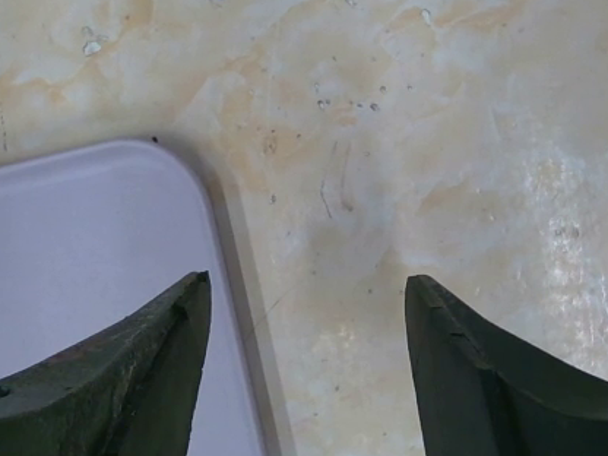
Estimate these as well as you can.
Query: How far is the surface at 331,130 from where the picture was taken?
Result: That's 22.5 centimetres.
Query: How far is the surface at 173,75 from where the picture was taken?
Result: That's 23.5 centimetres.
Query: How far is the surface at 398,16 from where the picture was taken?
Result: That's 21.6 centimetres.
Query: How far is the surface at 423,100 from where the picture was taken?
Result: That's 21.7 centimetres.
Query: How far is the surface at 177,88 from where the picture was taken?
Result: That's 23.5 centimetres.
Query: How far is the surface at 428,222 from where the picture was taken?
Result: That's 22.1 centimetres.
